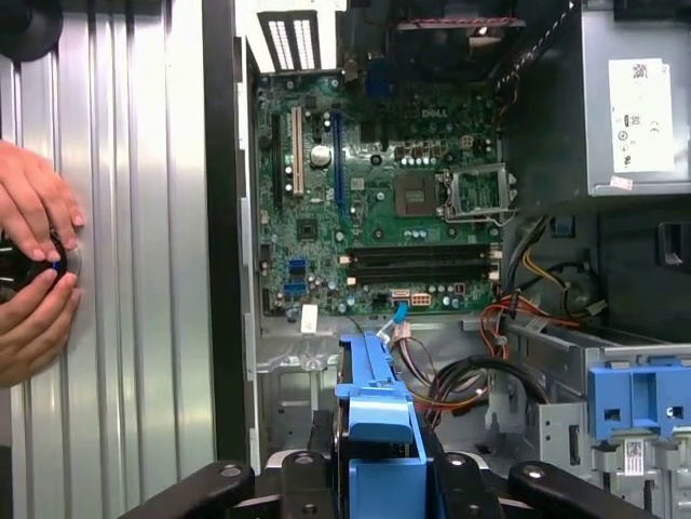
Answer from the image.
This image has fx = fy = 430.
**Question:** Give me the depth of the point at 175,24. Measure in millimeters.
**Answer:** 447mm

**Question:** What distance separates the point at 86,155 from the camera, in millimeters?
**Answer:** 444mm

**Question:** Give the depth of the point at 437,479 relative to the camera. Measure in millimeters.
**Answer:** 104mm

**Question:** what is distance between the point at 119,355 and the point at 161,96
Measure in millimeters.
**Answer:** 277mm

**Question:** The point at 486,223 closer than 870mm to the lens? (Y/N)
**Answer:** Y

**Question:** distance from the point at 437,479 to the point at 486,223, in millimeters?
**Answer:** 364mm

